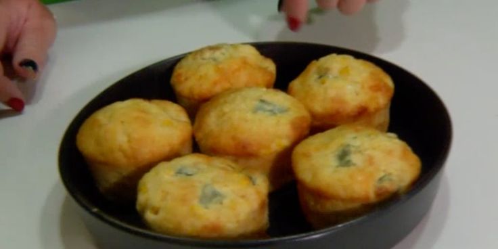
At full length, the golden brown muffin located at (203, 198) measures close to 70 millimeters.
